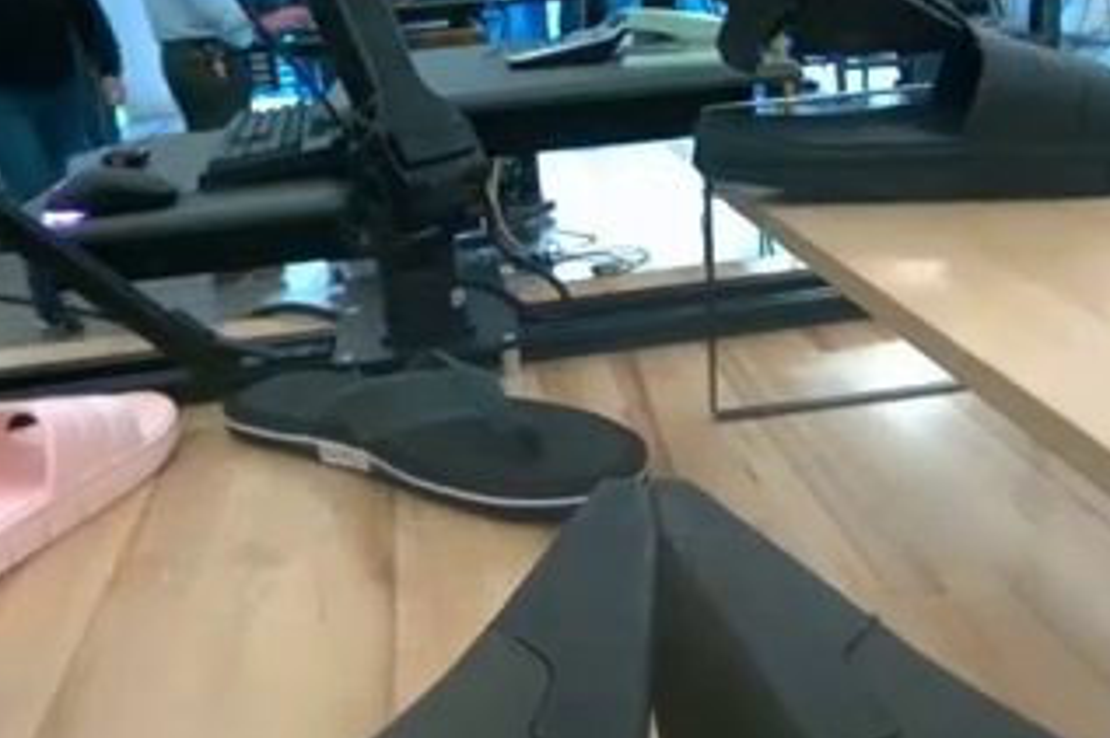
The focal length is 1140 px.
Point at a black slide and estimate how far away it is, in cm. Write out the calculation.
Location: (509, 456)
Endpoints: (418, 490), (459, 364)
Apparent span = sqrt((459 - 418)^2 + (490 - 364)^2) = 133 px
Actual span: about 7.1 cm
Distance from the camera = focal length * actual span / apparent span = 1140 * 7.1 / 133 = 60.9 cm
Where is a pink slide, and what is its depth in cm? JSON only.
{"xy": [19, 466], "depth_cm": 59.2}
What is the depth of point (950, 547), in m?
0.505
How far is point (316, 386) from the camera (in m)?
0.704
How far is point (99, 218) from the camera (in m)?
1.031
